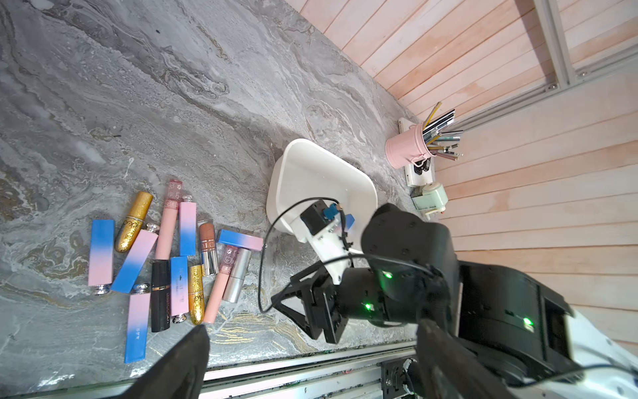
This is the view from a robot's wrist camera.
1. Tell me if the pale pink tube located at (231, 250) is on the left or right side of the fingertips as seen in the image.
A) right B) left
B) left
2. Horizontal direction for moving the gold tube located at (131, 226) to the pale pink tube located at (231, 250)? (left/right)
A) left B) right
B) right
